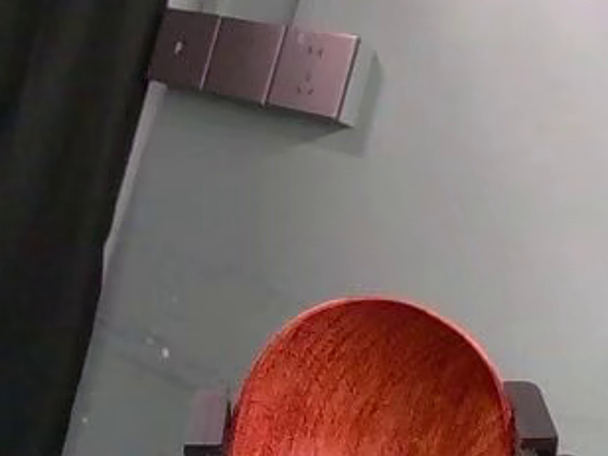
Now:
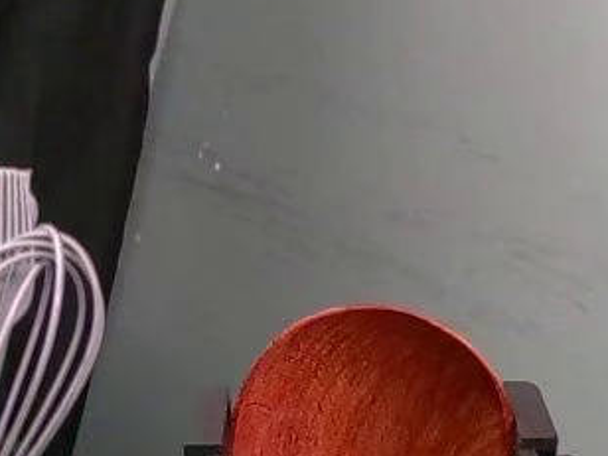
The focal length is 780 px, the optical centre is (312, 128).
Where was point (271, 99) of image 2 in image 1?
[219, 289]
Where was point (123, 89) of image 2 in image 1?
[75, 273]
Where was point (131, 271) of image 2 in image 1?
[77, 451]
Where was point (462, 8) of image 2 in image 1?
[402, 214]
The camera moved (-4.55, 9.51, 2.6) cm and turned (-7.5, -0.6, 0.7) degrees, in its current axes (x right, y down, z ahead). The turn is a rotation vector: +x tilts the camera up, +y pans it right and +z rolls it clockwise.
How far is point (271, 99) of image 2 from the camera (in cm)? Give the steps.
Match in image 1: (219, 289)
Lens distortion: small
Corrected for the turn = (219, 289) rotated by (7.5, 0.6, -0.7) degrees = (230, 186)
Disparity in y = 186 - 99 = 87 px
Pixels from centre = 186 - 128 = 58 px
Depth = (focal length × move down - pixels from centre × move ahead) / disparity = (780 × 9.51 - 58 × 2.6) / 87 = (7417.8 - 150.8) / 87 = 7267 / 87 = 83.5 cm
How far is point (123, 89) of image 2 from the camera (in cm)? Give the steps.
Match in image 1: (75, 273)
Lens distortion: small
Corrected for the turn = (75, 273) rotated by (7.5, 0.6, -0.7) degrees = (89, 172)
Disparity in y = 172 - 89 = 83 px
Pixels from centre = 172 - 128 = 44 px
Depth = (focal length × move down - pixels from centre × move ahead) / disparity = (780 × 9.51 - 44 × 2.6) / 83 = (7417.8 - 114.4) / 83 = 7303.4 / 83 = 88.0 cm
